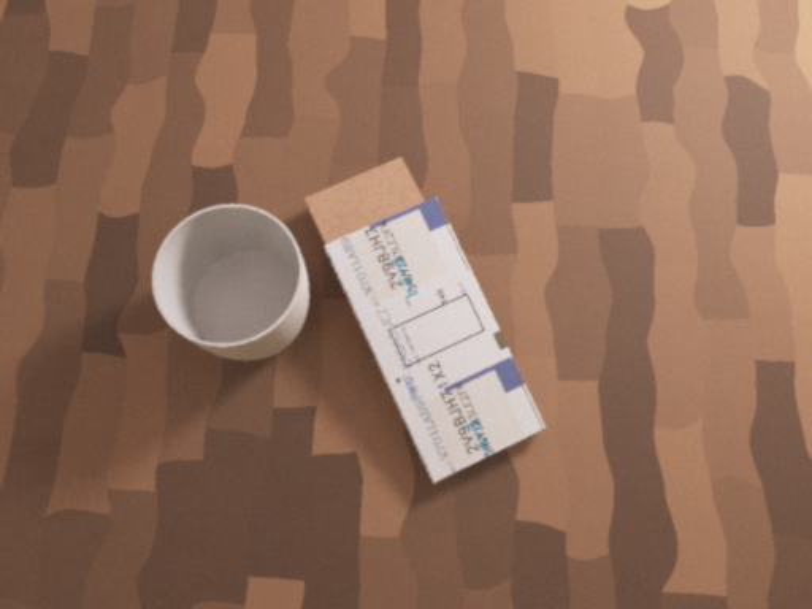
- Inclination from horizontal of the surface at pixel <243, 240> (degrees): 83 deg
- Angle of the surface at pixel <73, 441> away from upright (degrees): 90 deg
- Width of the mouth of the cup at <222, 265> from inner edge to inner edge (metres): 0.076 m
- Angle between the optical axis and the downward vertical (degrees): 16 deg
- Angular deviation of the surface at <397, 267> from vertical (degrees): 79 deg
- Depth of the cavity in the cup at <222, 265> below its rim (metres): 0.056 m
